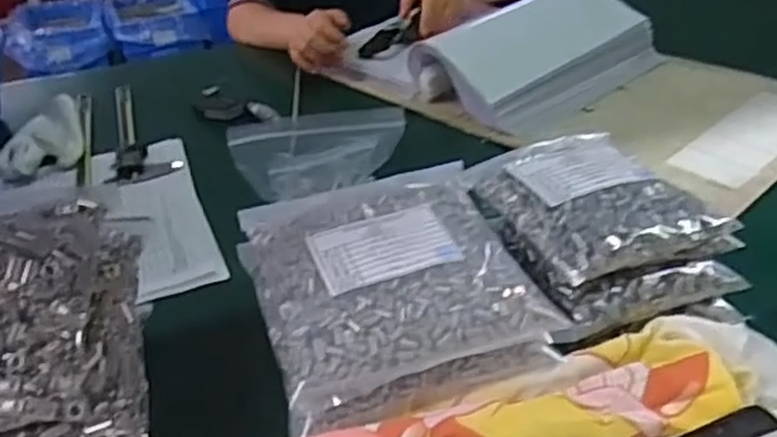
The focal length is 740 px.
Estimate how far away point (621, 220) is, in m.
0.563
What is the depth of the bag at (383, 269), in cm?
55.3
